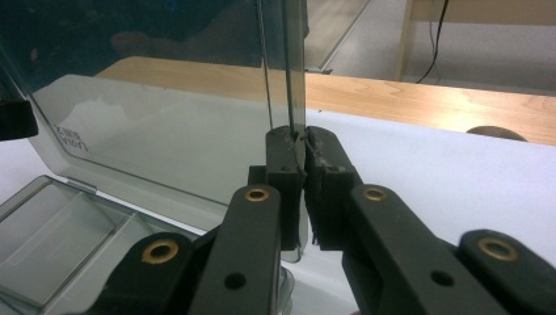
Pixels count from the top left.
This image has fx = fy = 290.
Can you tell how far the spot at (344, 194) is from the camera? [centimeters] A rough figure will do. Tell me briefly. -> The spot at (344, 194) lies at roughly 8 centimeters from the camera.
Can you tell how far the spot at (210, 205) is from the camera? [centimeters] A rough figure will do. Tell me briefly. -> The spot at (210, 205) lies at roughly 16 centimeters from the camera.
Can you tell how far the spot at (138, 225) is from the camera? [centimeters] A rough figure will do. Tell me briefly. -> The spot at (138, 225) lies at roughly 16 centimeters from the camera.
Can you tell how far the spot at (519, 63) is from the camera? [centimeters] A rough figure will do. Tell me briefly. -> The spot at (519, 63) lies at roughly 146 centimeters from the camera.
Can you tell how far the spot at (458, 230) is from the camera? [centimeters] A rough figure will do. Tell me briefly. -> The spot at (458, 230) lies at roughly 18 centimeters from the camera.
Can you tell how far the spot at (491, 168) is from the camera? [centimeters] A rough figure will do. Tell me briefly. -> The spot at (491, 168) lies at roughly 20 centimeters from the camera.
